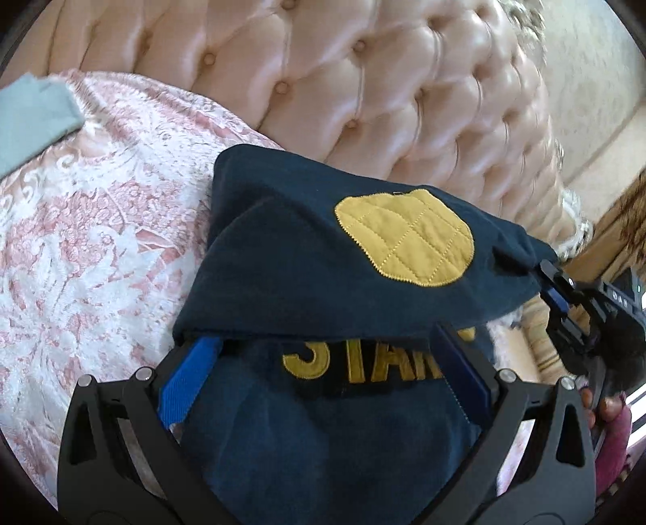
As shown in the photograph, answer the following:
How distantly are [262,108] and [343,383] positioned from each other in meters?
0.39

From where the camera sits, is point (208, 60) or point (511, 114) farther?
point (511, 114)

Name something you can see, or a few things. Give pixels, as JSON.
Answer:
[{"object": "bed", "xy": [101, 242]}]

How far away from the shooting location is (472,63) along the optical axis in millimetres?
309

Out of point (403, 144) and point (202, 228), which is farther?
point (403, 144)

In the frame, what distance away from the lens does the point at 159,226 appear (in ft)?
0.45

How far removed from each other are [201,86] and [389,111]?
31.1cm

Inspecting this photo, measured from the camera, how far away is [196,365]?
80 mm

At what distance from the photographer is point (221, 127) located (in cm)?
25.4

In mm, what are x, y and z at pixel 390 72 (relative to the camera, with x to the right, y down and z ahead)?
(104, -294, 316)

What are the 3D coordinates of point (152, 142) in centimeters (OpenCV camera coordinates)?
(-16.0, -10.2, 16.9)

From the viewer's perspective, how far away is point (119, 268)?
0.344 feet

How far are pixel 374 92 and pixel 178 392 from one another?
0.43m

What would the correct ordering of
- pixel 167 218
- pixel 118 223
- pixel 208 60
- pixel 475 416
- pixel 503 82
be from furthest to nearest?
pixel 503 82, pixel 208 60, pixel 167 218, pixel 118 223, pixel 475 416

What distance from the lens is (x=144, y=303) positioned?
10.7 centimetres

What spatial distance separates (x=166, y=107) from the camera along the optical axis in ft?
0.69

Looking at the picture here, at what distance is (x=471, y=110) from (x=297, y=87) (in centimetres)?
33.2

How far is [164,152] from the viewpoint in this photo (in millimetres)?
174
